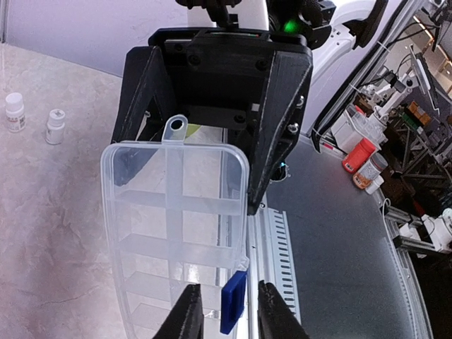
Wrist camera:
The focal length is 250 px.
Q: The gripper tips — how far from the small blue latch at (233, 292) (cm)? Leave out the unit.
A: 0.7
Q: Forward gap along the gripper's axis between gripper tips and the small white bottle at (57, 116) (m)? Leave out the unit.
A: 0.246
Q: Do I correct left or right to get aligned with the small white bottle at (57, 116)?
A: left
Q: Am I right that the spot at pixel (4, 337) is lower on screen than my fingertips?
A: yes
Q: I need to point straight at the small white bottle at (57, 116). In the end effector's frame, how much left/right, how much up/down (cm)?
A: left: 24.8, up: 2.5
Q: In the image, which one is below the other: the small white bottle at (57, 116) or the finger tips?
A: the finger tips
